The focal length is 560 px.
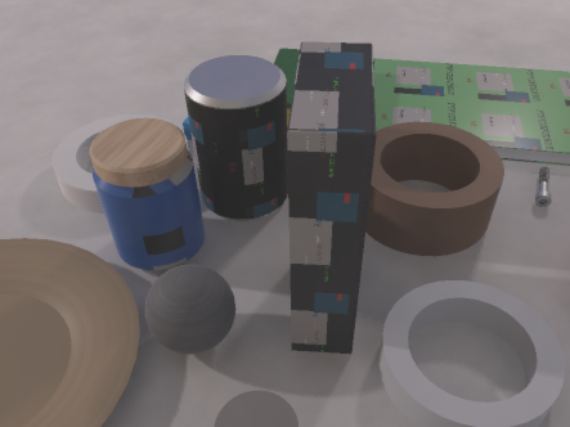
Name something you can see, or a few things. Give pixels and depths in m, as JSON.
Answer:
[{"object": "box", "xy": [328, 190], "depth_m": 0.269}, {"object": "jar", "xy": [148, 192], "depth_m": 0.365}, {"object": "ball", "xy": [189, 309], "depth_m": 0.325}]

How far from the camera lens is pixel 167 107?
1.941ft

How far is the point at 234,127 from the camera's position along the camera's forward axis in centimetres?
39.4

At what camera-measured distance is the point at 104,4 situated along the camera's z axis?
799mm

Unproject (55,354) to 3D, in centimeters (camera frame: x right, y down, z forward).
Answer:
(-14.8, 9.1, 35.7)

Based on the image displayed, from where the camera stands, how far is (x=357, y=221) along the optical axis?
28.0 cm

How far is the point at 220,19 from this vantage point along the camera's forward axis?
75.4 cm

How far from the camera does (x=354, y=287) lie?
31.3 centimetres

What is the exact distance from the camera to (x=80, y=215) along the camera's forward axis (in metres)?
0.47

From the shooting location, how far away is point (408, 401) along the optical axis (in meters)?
0.31

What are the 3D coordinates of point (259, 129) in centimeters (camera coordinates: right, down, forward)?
(-1.8, -5.9, 40.0)
